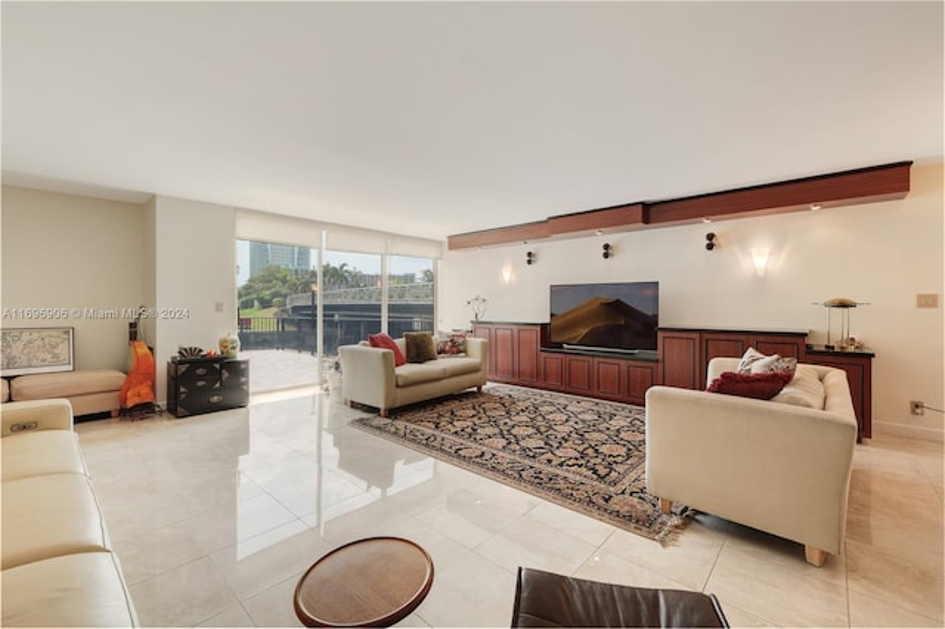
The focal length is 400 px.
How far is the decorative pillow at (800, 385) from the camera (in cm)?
231.2
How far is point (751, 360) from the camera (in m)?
3.09
